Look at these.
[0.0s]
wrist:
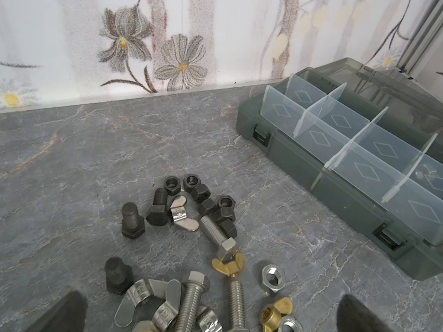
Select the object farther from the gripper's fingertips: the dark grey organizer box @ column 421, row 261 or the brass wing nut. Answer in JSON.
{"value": "dark grey organizer box"}
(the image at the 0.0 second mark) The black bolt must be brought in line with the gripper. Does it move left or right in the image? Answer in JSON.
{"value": "right"}
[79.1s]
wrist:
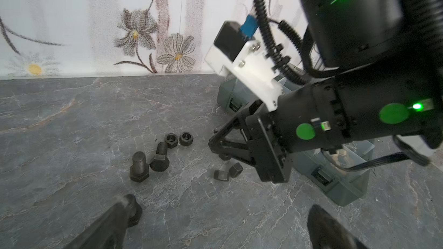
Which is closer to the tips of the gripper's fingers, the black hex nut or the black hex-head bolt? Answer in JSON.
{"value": "black hex-head bolt"}
